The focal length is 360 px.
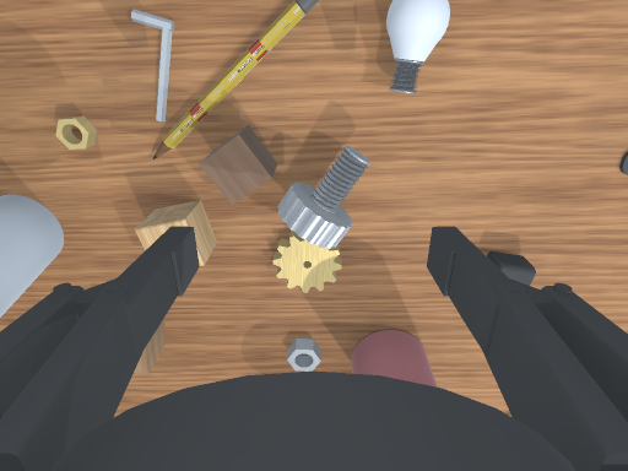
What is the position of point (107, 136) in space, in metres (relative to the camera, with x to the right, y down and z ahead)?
(-0.140, -0.067, 0.246)

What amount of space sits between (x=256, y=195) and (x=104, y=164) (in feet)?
0.35

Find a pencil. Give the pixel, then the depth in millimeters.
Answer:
[236, 72], 218 millimeters

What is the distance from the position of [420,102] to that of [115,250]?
250 millimetres

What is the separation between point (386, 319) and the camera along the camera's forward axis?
312mm

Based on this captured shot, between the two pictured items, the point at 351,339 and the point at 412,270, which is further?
the point at 351,339

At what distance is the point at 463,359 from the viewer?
13.03 inches

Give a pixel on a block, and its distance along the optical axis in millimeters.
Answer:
(239, 164), 220 millimeters

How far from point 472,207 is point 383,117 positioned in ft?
0.31

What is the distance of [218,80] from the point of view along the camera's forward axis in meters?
0.22

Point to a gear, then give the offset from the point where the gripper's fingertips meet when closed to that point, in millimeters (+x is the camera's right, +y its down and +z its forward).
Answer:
[306, 263], offset (-6, 16, 121)

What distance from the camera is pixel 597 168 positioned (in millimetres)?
249

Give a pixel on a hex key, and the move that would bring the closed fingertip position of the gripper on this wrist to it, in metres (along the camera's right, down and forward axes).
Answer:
[163,55], offset (-0.090, -0.113, 0.057)

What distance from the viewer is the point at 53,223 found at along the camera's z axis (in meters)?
0.27

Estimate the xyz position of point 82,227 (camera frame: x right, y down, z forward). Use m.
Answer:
(-0.177, -0.006, 0.278)

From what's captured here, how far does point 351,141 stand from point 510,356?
0.581ft

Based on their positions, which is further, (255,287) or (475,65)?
(255,287)

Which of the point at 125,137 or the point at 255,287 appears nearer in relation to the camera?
the point at 125,137

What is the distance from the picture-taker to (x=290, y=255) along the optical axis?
10.68 inches

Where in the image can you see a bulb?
(413, 37)

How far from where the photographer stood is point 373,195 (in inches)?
10.28

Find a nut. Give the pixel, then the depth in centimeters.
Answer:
(70, 137), 24.2 centimeters

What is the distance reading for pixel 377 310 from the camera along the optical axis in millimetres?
308
